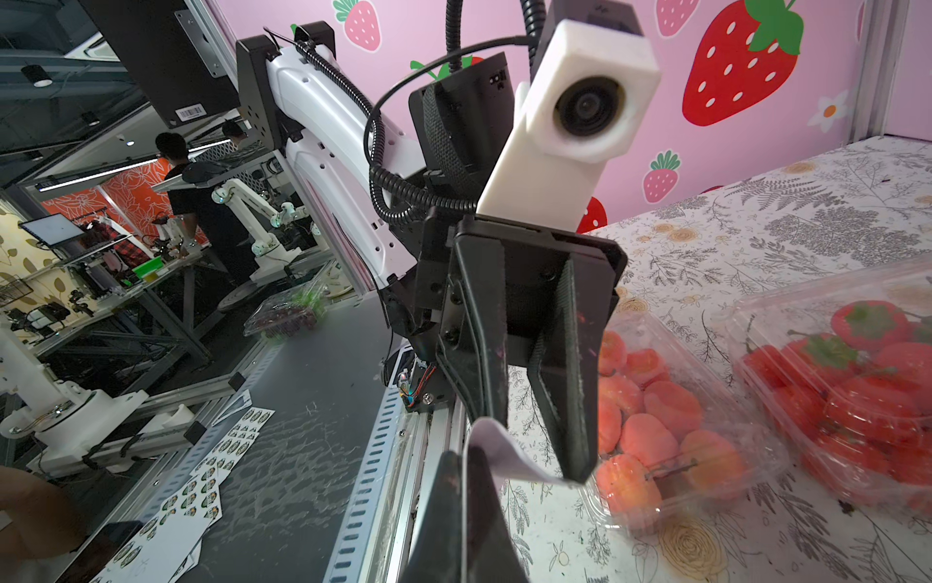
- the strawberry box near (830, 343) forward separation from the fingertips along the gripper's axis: 145 mm
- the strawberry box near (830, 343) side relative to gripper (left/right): right
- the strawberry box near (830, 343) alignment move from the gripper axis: 282 mm to the right and 61 mm down
